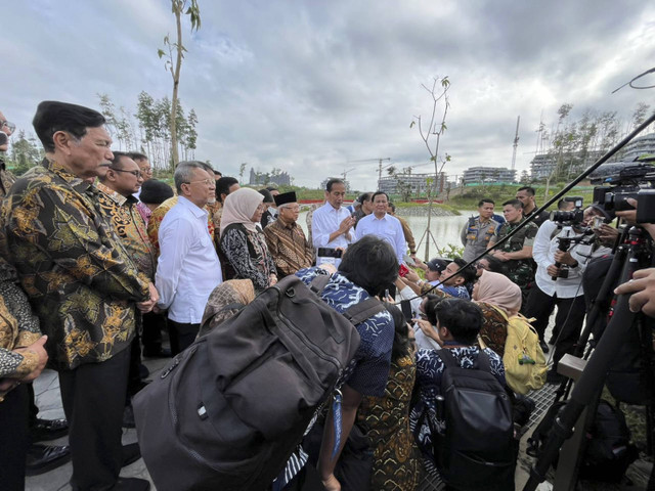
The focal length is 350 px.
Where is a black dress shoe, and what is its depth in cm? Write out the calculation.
Pixel: (46, 458)
Endpoints: (26, 464), (70, 450)
Span in the image = sqrt((70 - 26)^2 + (464 - 450)^2) = 46 px
Actual span: about 22.5 cm
Depth = focal length * actual span / span in the image = 350 * 22.5 / 46 = 171.2 cm
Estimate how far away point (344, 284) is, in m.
1.29
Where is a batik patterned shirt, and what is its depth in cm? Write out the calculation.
Pixel: (72, 267)
Endpoints: (35, 167), (106, 359)
Span in the image = sqrt((106 - 35)^2 + (359 - 167)^2) = 205 px
Actual span: about 80.4 cm
Depth = focal length * actual span / span in the image = 350 * 80.4 / 205 = 137.3 cm
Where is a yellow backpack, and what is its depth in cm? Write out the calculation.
Pixel: (523, 355)
Endpoints: (517, 314), (528, 391)
Span in the image = sqrt((528 - 517)^2 + (391 - 314)^2) = 78 px
Actual span: about 40.4 cm
Depth = focal length * actual span / span in the image = 350 * 40.4 / 78 = 181.3 cm
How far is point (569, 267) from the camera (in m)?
2.68
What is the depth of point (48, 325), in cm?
135.9
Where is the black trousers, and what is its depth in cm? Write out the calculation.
Pixel: (562, 318)
Endpoints: (534, 283), (572, 352)
Span in the image = sqrt((572 - 534)^2 + (352 - 283)^2) = 79 px
Actual span: about 59.2 cm
Depth = focal length * actual span / span in the image = 350 * 59.2 / 79 = 262.3 cm
